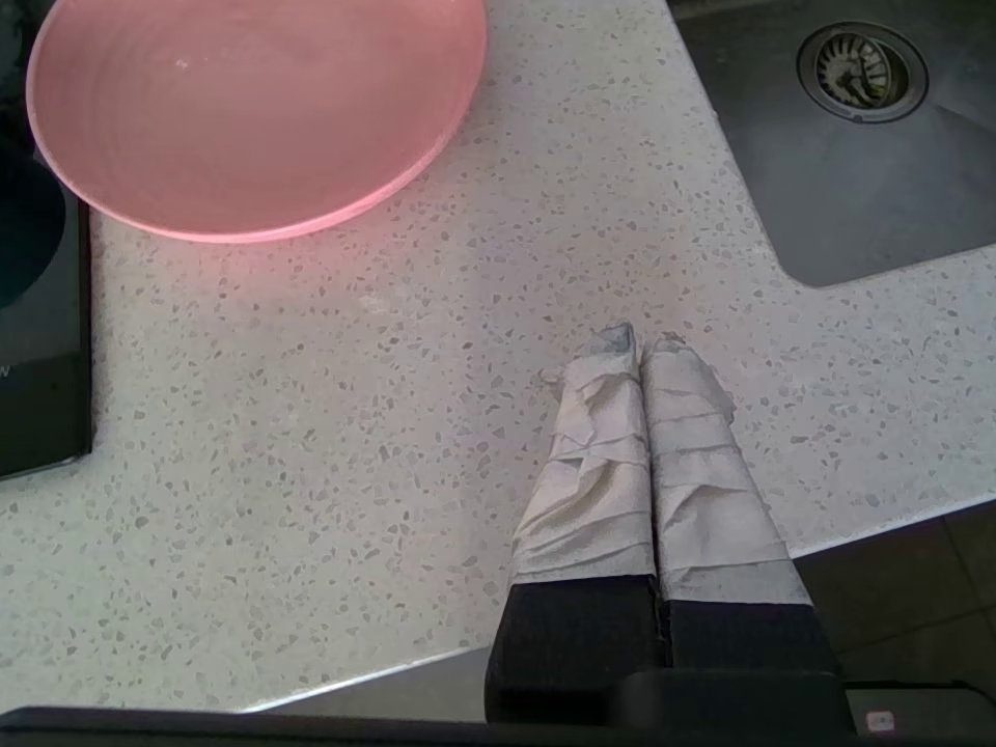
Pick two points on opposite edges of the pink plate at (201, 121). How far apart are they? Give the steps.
Real size ≈ 17.9 cm
Edges: (29, 121), (462, 121)
Size in the image = 462 - 29 = 433 px
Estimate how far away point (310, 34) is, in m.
0.323
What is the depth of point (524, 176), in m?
0.304
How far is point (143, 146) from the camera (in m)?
0.297
